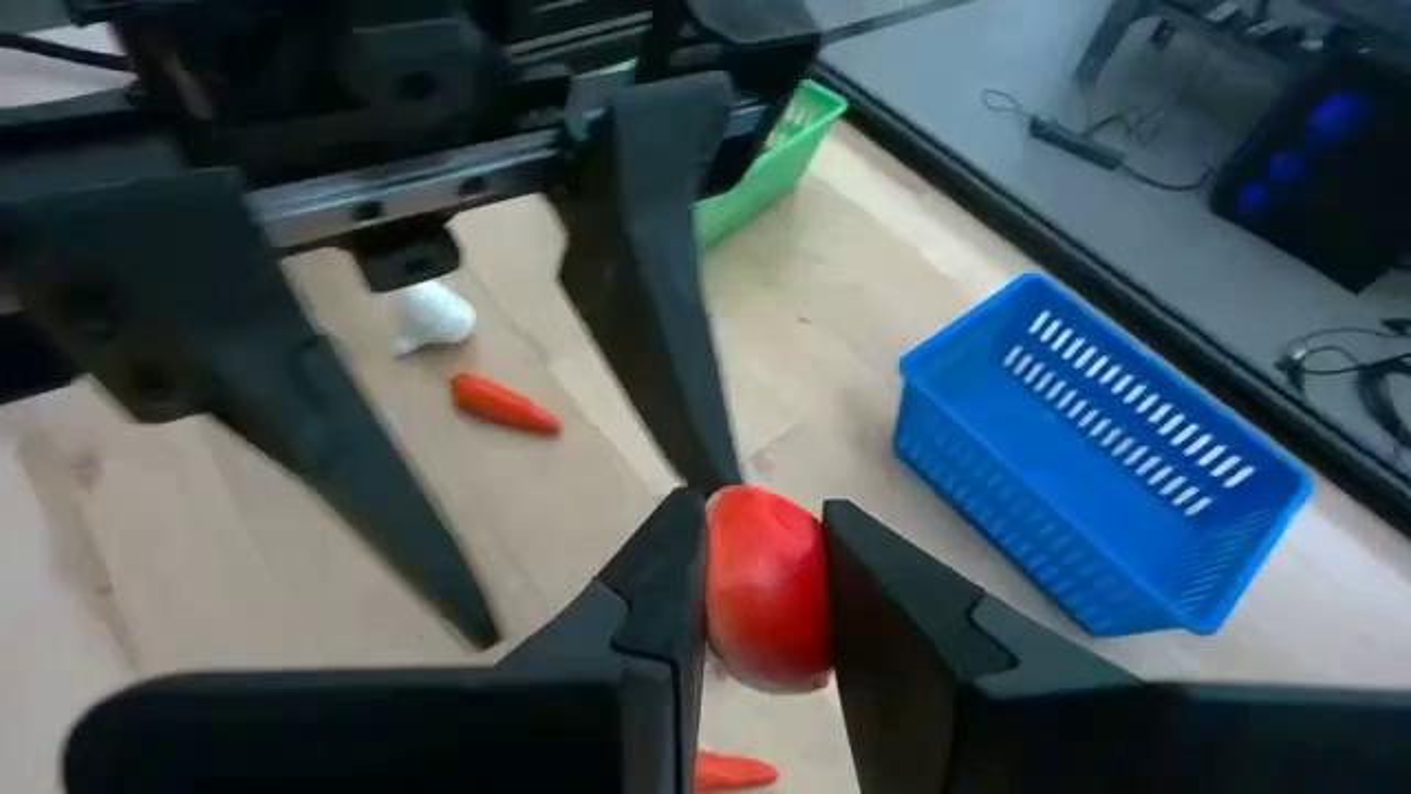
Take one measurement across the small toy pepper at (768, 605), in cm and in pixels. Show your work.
Actual span ≈ 2.6 cm
Edge pixels: (768, 490), (768, 691)
Span in the image = 691 - 490 = 201 px
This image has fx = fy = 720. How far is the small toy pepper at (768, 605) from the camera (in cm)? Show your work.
Depth = focal length × actual span / span in the image = 720 × 2.6 / 201 = 9.3 cm
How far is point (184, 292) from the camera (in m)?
0.096
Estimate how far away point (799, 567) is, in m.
0.091
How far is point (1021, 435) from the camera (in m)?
0.365
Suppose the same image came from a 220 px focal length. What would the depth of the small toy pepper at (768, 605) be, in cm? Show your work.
Depth = focal length × actual span / span in the image = 220 × 2.6 / 201 = 2.8 cm
